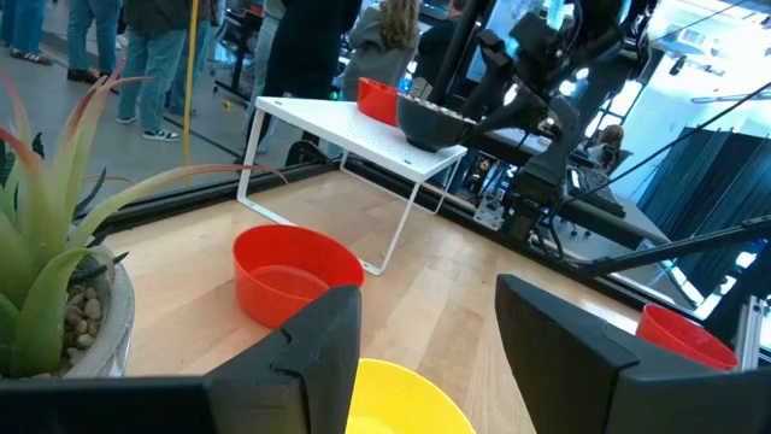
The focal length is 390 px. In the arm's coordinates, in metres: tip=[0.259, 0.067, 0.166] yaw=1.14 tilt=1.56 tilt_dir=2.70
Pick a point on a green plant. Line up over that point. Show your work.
Green plant: at (43, 248)
Spot straight below the gripper: below the picture
Error right in the picture ≈ -0.144 m
Error up in the picture ≈ 0.055 m
Picture right, in the arm's axes = (cos(yaw), sin(yaw)) = (cos(1.14), sin(1.14)) = (0.418, 0.909)
Picture up, in the arm's axes = (-sin(yaw), cos(yaw)) = (-0.909, 0.418)
Move = error right × picture right + error up × picture up = -0.144 × (0.418, 0.909) + 0.055 × (-0.909, 0.418) = (-0.110, -0.108) m
New position = tip + move = (0.259, 0.067) + (-0.110, -0.108) = (0.149, -0.041) m
Length of the move = √((-0.110)² + (-0.108)²) = 0.154 m
Already lined up (within 0.02 m)? 0.154 ≥ 0.02, so no
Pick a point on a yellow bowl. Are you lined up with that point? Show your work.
Yellow bowl: at (400, 404)
Spot straight below the gripper: below the picture
Error right in the picture ≈ 0.052 m
Error up in the picture ≈ 0.109 m
Picture right, in the arm's axes = (cos(yaw), sin(yaw)) = (cos(1.14), sin(1.14)) = (0.418, 0.909)
Picture up, in the arm's axes = (-sin(yaw), cos(yaw)) = (-0.909, 0.418)
Move = error right × picture right + error up × picture up = 0.052 × (0.418, 0.909) + 0.109 × (-0.909, 0.418) = (-0.077, 0.093) m
New position = tip + move = (0.259, 0.067) + (-0.077, 0.093) = (0.182, 0.160) m
Length of the move = √((-0.077)² + 0.093²) = 0.121 m
Lined up (within 0.02 m)? 0.121 ≥ 0.02, so no
